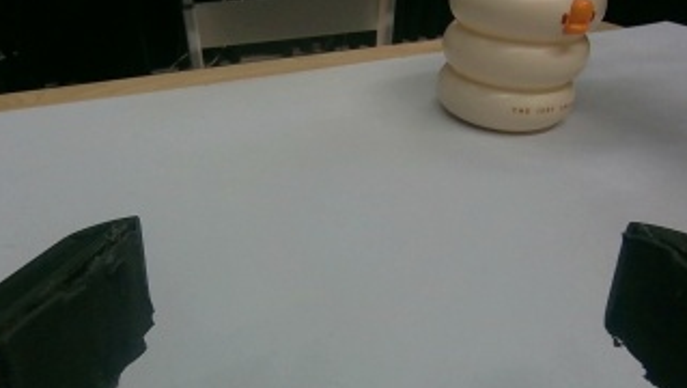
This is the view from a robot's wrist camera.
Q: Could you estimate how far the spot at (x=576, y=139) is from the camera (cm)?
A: About 34.4 cm.
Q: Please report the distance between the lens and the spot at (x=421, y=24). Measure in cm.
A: About 195.1 cm.
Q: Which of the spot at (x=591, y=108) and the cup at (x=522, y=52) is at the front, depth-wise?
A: The cup at (x=522, y=52).
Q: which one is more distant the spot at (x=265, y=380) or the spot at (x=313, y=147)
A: The spot at (x=313, y=147).
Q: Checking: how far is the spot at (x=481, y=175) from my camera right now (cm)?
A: About 29.9 cm.
